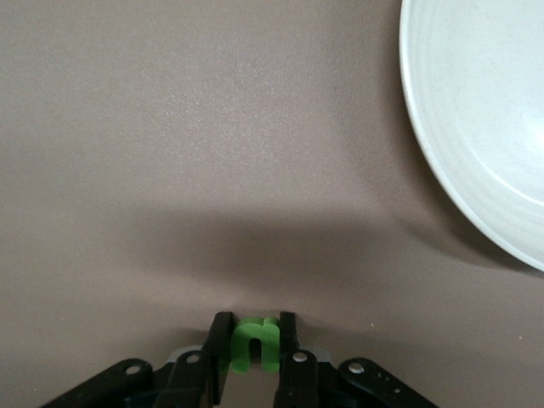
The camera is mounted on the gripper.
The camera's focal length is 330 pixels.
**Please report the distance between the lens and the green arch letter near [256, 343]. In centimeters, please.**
15.8

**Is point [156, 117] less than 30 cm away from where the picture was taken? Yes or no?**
yes

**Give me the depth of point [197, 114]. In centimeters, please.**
14.8

